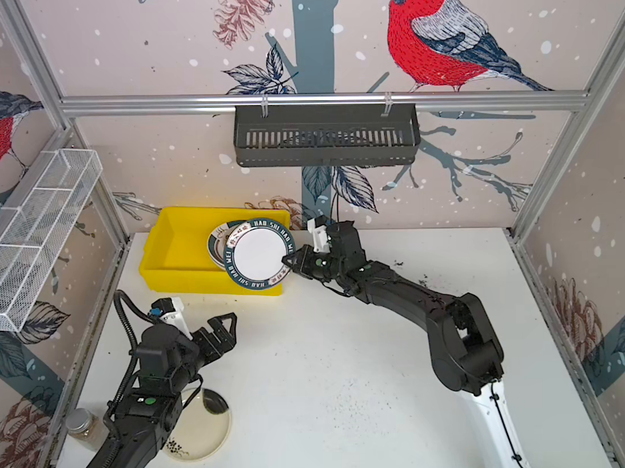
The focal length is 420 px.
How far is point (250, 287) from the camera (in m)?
1.001
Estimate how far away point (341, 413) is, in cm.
89.5
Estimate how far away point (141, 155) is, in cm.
109.6
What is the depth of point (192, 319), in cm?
76.0
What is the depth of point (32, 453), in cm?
86.9
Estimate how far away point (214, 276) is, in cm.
106.9
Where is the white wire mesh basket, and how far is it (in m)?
(1, 294), 0.717 m
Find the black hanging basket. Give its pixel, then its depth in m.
(265, 135), 0.972 m
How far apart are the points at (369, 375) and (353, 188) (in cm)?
53.2
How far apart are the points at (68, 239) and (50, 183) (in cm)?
18.4
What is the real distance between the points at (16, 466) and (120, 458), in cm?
47.8
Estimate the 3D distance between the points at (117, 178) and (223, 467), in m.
0.797
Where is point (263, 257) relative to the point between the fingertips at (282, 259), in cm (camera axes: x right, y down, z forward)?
-4.9, -0.6, 2.3
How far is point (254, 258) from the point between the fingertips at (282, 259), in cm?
7.6
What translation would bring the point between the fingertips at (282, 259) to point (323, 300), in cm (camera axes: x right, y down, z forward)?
9.5, 9.3, -8.0
